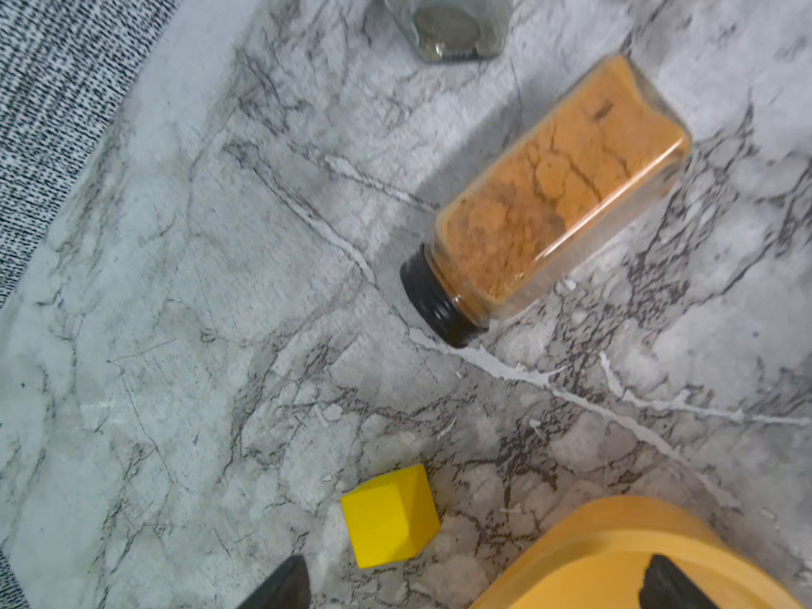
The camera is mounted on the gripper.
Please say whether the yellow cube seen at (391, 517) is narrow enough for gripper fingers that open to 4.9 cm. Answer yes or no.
yes
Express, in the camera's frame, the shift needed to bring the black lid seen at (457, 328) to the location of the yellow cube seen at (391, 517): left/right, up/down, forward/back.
left by 3 cm, then down by 7 cm, then forward by 2 cm
